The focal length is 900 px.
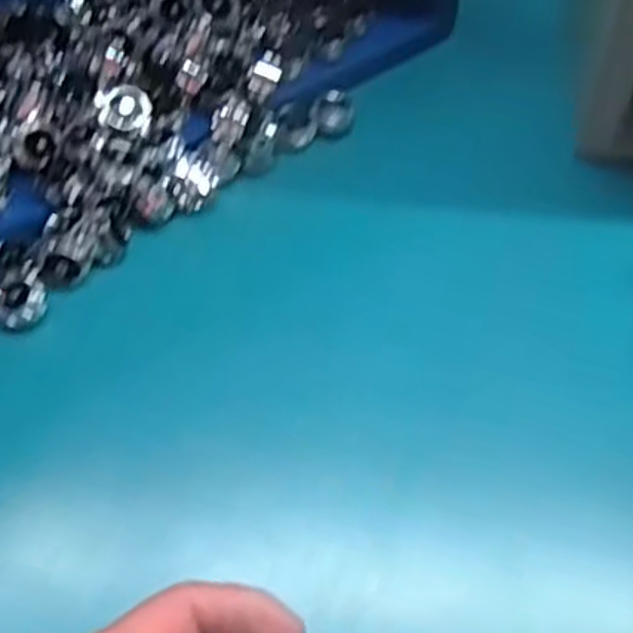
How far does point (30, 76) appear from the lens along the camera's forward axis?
476 mm

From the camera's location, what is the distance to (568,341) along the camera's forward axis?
0.584 m

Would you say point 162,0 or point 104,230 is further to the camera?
point 162,0

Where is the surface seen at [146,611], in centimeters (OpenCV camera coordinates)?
(-5.7, 9.8, 30.9)

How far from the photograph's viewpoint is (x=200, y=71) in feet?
1.613

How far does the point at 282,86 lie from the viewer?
506mm

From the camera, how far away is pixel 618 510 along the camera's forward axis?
55.8 cm

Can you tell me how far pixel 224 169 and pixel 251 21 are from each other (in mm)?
97

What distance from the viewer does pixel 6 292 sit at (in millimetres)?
442

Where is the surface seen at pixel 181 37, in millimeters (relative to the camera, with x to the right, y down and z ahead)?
(-75, -154, 493)

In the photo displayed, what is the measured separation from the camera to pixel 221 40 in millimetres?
501

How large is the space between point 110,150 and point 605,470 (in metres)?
0.358

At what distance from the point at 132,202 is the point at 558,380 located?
295 mm

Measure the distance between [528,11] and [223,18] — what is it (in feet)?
0.698

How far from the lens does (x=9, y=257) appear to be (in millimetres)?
457

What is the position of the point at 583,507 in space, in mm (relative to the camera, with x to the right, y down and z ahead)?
(169, 121, 565)

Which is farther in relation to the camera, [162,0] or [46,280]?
[162,0]

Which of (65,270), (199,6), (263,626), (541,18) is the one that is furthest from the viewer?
(541,18)

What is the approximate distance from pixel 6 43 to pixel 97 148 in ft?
0.266

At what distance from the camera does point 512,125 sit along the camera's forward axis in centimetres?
59.6

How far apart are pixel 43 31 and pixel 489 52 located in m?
0.284

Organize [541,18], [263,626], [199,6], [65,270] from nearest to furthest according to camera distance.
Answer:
[263,626] → [65,270] → [199,6] → [541,18]

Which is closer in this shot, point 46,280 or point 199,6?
point 46,280
